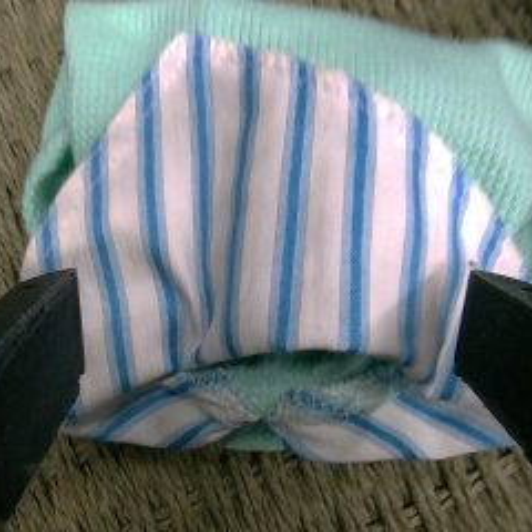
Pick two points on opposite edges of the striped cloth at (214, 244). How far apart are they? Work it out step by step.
True size ≈ 10.9 cm
Edge pixels: (40, 228), (525, 273)
Size in pixels = sqrt((525 - 40)^2 + (273 - 228)^2) = 487 px
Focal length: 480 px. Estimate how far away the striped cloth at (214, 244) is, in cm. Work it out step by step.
Distance from the camera = focal length * true size / size in pixels = 480 * 10.9 / 487 = 10.7 cm
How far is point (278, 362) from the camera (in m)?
0.12
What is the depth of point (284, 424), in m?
0.12
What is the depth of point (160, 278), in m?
0.12
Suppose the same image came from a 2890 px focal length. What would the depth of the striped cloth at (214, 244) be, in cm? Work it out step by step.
Distance from the camera = focal length * true size / size in pixels = 2890 * 10.9 / 487 = 64.7 cm
